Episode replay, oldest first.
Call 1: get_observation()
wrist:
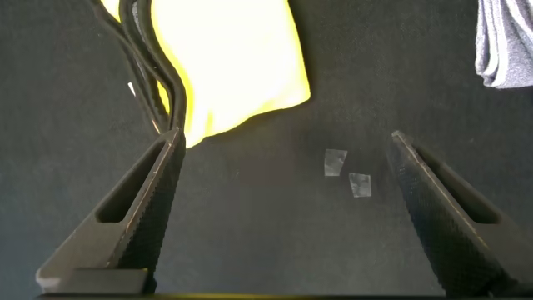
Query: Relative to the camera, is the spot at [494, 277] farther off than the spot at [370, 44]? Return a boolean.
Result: False
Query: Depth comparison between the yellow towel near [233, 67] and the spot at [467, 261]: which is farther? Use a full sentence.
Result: Depth comparison of the yellow towel near [233, 67] and the spot at [467, 261]: the farther is the yellow towel near [233, 67].
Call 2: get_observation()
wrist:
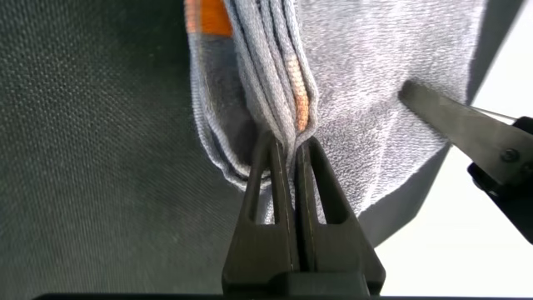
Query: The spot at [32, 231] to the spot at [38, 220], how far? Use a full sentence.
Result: The actual distance between the spot at [32, 231] and the spot at [38, 220] is close to 0.6 cm.
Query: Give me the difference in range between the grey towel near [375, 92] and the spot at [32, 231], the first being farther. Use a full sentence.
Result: Subtracting the depth of the spot at [32, 231] from that of the grey towel near [375, 92] gives 2.8 cm.
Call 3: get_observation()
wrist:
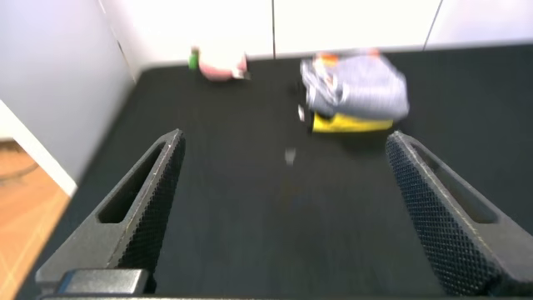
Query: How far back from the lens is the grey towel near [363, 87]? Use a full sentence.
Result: The distance between the camera and the grey towel near [363, 87] comes out to 44.5 cm.
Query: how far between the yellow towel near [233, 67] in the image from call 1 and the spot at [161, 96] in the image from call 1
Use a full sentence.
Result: In the real scene, the yellow towel near [233, 67] in the image from call 1 and the spot at [161, 96] in the image from call 1 are separated by 6.7 cm, point to point.
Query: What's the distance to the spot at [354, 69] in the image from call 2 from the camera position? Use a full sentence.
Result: Relative to the camera, the spot at [354, 69] in the image from call 2 sits at a depth of 13.6 cm.
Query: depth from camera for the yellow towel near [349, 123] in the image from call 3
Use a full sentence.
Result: Relative to the camera, the yellow towel near [349, 123] in the image from call 3 sits at a depth of 48.7 cm.
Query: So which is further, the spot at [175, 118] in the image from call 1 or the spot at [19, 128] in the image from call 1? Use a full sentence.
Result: In terms of distance to the camera, between the spot at [175, 118] in the image from call 1 and the spot at [19, 128] in the image from call 1 the larger belongs to the spot at [19, 128] in the image from call 1.
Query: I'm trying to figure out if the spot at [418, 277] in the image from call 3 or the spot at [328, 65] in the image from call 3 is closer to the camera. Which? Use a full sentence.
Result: Comparing the spot at [418, 277] in the image from call 3 with the spot at [328, 65] in the image from call 3, the nearer to the camera is the spot at [418, 277] in the image from call 3.
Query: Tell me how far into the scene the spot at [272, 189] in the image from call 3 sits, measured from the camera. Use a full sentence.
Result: Measured from the camera, the spot at [272, 189] in the image from call 3 is 41.7 cm away.
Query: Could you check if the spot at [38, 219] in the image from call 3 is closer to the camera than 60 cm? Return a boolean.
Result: False
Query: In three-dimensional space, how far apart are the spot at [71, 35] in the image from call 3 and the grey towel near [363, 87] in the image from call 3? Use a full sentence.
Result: The spot at [71, 35] in the image from call 3 and the grey towel near [363, 87] in the image from call 3 are 52.8 cm apart.
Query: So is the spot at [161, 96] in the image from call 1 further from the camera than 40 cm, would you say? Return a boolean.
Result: False
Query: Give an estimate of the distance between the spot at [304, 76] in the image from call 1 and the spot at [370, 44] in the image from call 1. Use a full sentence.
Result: The estimated distance from the spot at [370, 44] in the image from call 1 to the spot at [304, 76] in the image from call 1 is 7.0 cm.
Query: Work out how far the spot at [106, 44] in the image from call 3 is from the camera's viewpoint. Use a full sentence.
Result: The spot at [106, 44] in the image from call 3 sits 59.4 cm from the camera.
